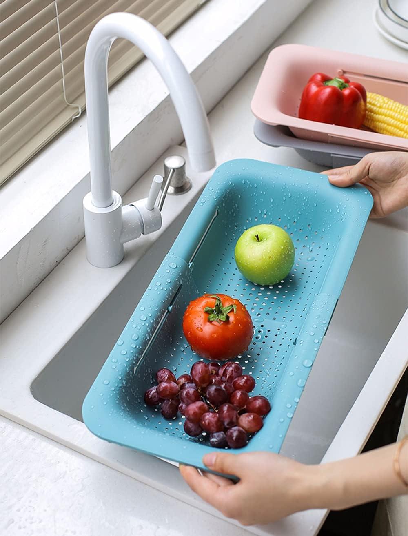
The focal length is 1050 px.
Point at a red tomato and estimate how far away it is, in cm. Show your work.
Pixel: (218, 327)
Edges: (185, 311), (250, 342)
Size in pixels = √((250 - 185)² + (342 - 311)²) = 72 px
Physical size ≈ 7.9 cm
Depth = focal length × physical size / size in pixels = 1050 × 7.9 / 72 = 115.2 cm
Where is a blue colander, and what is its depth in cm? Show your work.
Pixel: (266, 305)
Edges: (125, 445), (329, 183)
Size in pixels = √((329 - 125)² + (445 - 183)²) = 332 px
Physical size ≈ 38.5 cm
Depth = focal length × physical size / size in pixels = 1050 × 38.5 / 332 = 121.8 cm
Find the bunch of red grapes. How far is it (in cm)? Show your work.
Pixel: (211, 402)
Edges: (150, 387), (262, 417)
Size in pixels = √((262 - 150)² + (417 - 387)²) = 116 px
Physical size ≈ 12.0 cm
Depth = focal length × physical size / size in pixels = 1050 × 12.0 / 116 = 108.6 cm
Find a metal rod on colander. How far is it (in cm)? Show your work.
Pixel: (157, 329)
Edges: (133, 372), (181, 284)
Size in pixels = √((181 - 133)² + (372 - 284)²) = 100 px
Physical size ≈ 11.1 cm
Depth = focal length × physical size / size in pixels = 1050 × 11.1 / 100 = 116.5 cm
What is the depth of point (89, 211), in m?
1.179
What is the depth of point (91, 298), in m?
1.229
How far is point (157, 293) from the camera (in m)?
1.176
